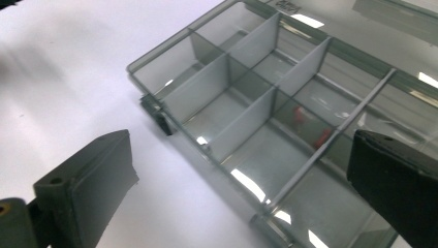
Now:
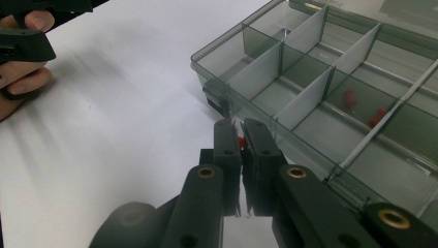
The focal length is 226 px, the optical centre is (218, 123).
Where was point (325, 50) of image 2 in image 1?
[281, 58]
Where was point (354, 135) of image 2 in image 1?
[298, 157]
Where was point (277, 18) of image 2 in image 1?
[231, 20]
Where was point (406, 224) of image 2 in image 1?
on the gripper
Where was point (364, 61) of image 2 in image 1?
[316, 73]
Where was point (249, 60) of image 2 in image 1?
[199, 67]
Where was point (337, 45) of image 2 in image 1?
[292, 54]
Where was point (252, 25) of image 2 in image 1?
[199, 30]
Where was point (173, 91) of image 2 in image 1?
[115, 100]
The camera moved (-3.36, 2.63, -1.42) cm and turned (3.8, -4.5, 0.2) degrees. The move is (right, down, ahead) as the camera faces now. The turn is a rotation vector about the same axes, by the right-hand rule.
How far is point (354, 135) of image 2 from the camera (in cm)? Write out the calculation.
Same point in image 1: (298, 157)
Lens distortion: small
Corrected for the turn = (298, 157) rotated by (-3.8, 4.5, -0.2) degrees = (320, 174)
Disparity in y = 174 - 135 = 39 px
Pixels from centre = 174 - 123 = 51 px
Depth = (focal length * move down - pixels from centre * move ahead) / disparity = (226 * 2.63 - 51 * (-1.42)) / 39 = (594.38 - (-72.42)) / 39 = 666.8 / 39 = 17.1 cm
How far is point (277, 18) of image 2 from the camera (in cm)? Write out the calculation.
Same point in image 1: (231, 20)
Lens distortion: small
Corrected for the turn = (231, 20) rotated by (-3.8, 4.5, -0.2) degrees = (248, 37)
Disparity in x = 248 - 277 = -29 px
Pixels from centre = 248 - 218 = 30 px
Depth = (focal length * move right - pixels from centre * move ahead) / disparity = (226 * (-3.36) - 30 * (-1.42)) / (-29) = (-759.36 - (-42.6)) / (-29) = -716.76 / (-29) = 24.7 cm
